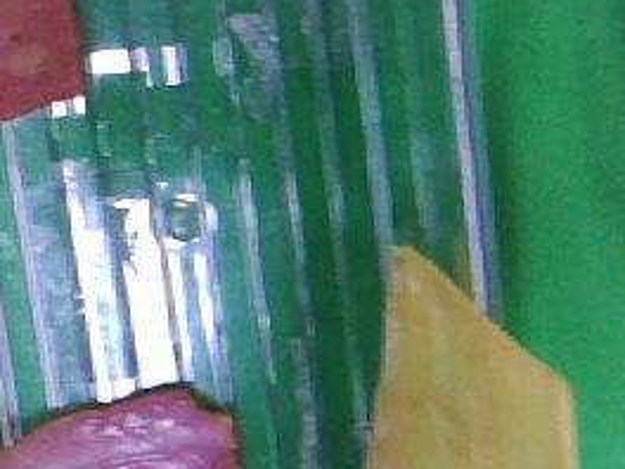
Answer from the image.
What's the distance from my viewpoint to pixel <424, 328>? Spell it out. Twenty-seven centimetres
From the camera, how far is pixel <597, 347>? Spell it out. Thirty centimetres
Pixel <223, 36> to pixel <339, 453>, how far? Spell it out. Eleven centimetres
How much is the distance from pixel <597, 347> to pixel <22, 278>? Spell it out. Fourteen centimetres
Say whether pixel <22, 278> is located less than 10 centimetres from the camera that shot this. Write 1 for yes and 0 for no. 0
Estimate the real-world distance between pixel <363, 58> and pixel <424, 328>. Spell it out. Seven centimetres
